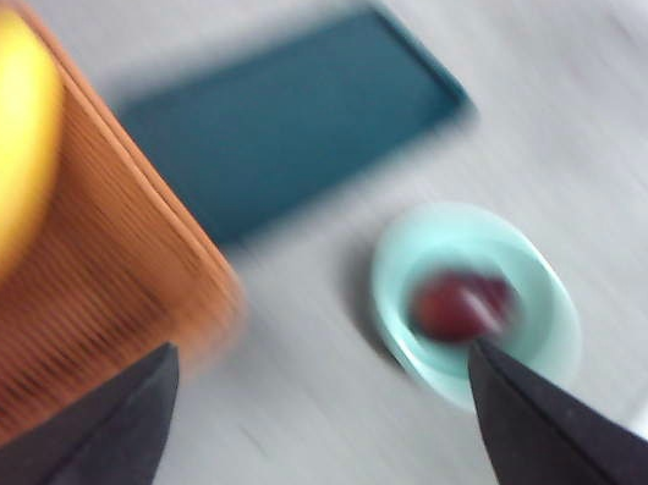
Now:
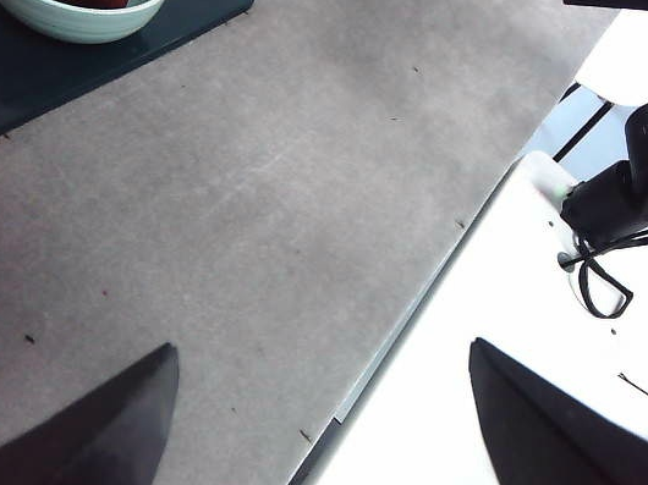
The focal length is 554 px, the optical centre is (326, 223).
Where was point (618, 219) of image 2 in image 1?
out of view
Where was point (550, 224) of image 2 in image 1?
out of view
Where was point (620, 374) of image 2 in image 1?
out of view
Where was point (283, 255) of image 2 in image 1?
hidden
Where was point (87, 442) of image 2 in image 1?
on the gripper
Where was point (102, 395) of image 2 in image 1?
on the gripper
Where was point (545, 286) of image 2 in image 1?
out of view
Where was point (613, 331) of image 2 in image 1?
out of view
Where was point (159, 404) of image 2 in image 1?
on the gripper
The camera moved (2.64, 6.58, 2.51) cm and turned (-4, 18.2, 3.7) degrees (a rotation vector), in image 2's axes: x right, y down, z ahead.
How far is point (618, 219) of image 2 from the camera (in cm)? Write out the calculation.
Same point in image 1: out of view, so can't triangulate
Estimated depth ≈ 47.4 cm
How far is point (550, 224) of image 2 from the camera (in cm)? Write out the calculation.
Same point in image 1: out of view, so can't triangulate
Estimated depth ≈ 51.2 cm
